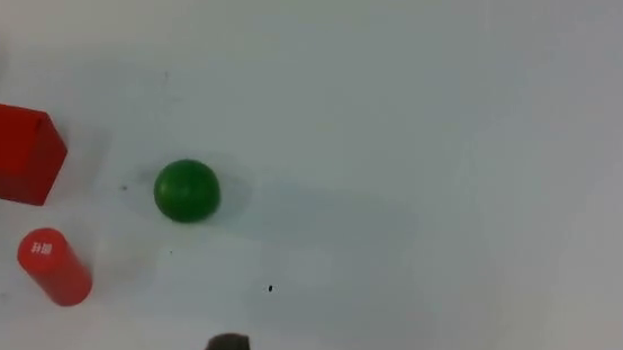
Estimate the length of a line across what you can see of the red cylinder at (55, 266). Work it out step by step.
Physical size ~ 2.7 cm
Edges: (38, 283), (73, 250)
Apparent size = sqrt((73 - 38)**2 + (283 - 250)**2) = 48 px
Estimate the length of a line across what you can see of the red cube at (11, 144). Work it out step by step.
Physical size ~ 6.6 cm
Edges: (0, 198), (19, 107)
Apparent size = sqrt((19 - 0)**2 + (198 - 107)**2) = 93 px
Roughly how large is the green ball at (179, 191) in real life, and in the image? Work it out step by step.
Physical size ~ 4.4 cm
Edges: (153, 191), (219, 191)
Apparent size = 219 - 153 = 66 px
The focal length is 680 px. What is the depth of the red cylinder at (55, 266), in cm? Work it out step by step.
Depth = focal length * physical size / apparent size = 680 * 2.7 / 48 = 38.3 cm
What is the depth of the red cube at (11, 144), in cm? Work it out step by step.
Depth = focal length * physical size / apparent size = 680 * 6.6 / 93 = 48.3 cm
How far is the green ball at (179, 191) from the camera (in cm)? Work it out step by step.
Depth = focal length * physical size / apparent size = 680 * 4.4 / 66 = 45.3 cm
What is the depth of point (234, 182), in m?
0.493
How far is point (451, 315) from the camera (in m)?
0.438
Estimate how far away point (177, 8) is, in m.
0.581
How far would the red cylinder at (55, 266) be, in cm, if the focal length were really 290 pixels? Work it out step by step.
Depth = focal length * physical size / apparent size = 290 * 2.7 / 48 = 16.3 cm
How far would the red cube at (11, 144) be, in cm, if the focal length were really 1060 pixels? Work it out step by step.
Depth = focal length * physical size / apparent size = 1060 * 6.6 / 93 = 75.2 cm
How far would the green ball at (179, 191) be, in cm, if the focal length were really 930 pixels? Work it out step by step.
Depth = focal length * physical size / apparent size = 930 * 4.4 / 66 = 62.0 cm
